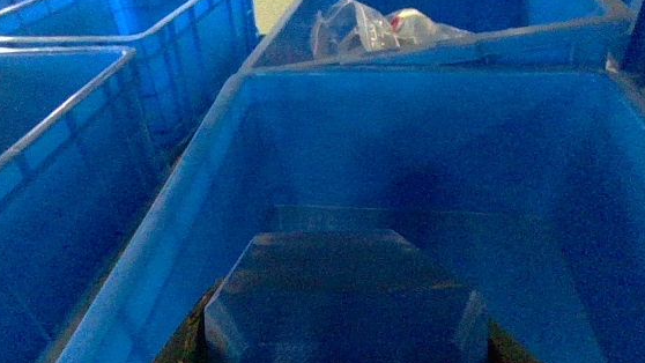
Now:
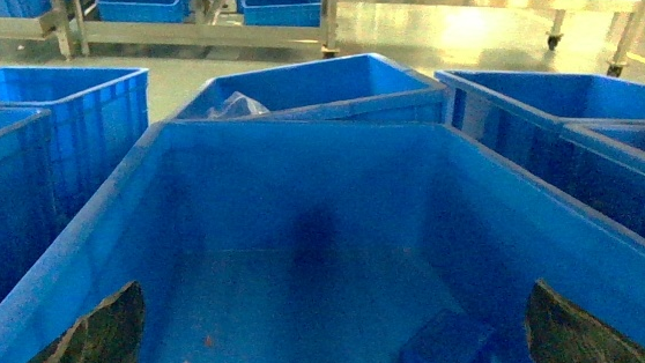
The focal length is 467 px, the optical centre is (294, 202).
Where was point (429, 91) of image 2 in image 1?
[596, 22]
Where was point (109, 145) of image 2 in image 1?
[209, 62]
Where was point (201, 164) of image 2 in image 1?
[291, 118]
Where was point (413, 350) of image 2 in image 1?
out of view
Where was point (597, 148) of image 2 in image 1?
out of view
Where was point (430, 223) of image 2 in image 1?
[569, 200]
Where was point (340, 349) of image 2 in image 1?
hidden
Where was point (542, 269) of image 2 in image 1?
out of view
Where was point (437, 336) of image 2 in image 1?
out of view
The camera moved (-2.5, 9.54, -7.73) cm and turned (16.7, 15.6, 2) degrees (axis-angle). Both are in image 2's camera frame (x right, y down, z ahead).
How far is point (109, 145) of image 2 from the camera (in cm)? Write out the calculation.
Same point in image 1: (209, 62)
Lens distortion: small
With the camera's turn undone = (209, 62) rotated by (-16.7, -15.6, -2) degrees = (71, 202)
Shift in y = 202 - 145 = 57 px
Pixels from centre = 202 - 202 = 0 px
Depth = (focal length * move down - pixels from centre * move ahead) / shift = (467 * 9.54 - 0 * (-7.73)) / 57 = (4455.18 - 0) / 57 = 4455.18 / 57 = 78.2 cm
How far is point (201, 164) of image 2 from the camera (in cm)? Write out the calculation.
Same point in image 1: (291, 118)
Lens distortion: small
With the camera's turn undone = (291, 118) rotated by (-16.7, -15.6, -2) degrees = (159, 258)
Shift in y = 258 - 164 = 94 px
Pixels from centre = 258 - 202 = 56 px
Depth = (focal length * move down - pixels from centre * move ahead) / shift = (467 * 9.54 - 56 * (-7.73)) / 94 = (4455.18 - (-432.88)) / 94 = 4888.06 / 94 = 52.0 cm
